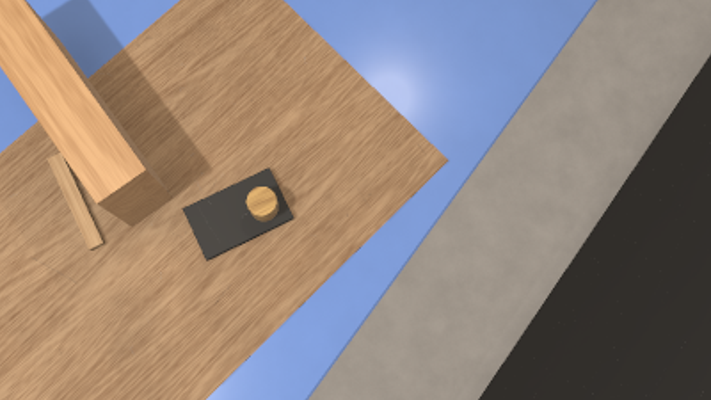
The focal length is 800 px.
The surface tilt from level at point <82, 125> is 0°.
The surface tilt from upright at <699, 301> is 0°.
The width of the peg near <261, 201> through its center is 0.9 inches.
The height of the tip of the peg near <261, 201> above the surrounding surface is 1.1 inches.
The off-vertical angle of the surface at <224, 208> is 90°.
